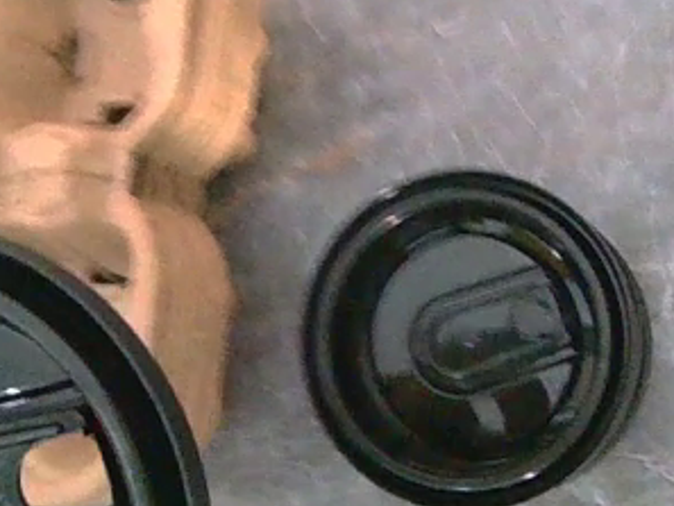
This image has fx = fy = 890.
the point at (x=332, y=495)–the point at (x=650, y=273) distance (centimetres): 13
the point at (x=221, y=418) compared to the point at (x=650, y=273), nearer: point at (x=650, y=273)
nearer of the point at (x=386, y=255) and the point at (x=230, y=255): point at (x=386, y=255)
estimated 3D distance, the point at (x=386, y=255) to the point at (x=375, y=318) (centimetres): 2
